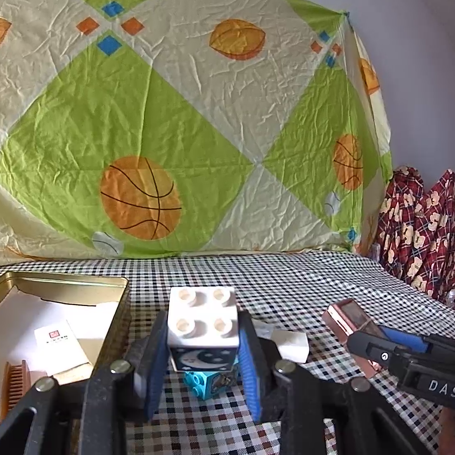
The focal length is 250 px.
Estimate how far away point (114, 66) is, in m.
0.34
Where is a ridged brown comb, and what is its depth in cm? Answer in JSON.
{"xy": [15, 386], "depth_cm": 14.7}
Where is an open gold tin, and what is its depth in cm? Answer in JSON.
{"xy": [73, 280], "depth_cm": 30.2}
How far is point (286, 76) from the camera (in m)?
0.45
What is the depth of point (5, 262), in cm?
40.6
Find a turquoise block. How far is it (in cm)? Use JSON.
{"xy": [210, 381], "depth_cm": 18.9}
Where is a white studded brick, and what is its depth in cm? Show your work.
Location: (202, 317)
Endpoints: (168, 329), (238, 329)
Size in pixels = 238 - 168 = 70 px
True size ≈ 3.0 cm
Depth = focal length * true size / size in pixels = 250 * 3.0 / 70 = 10.7 cm
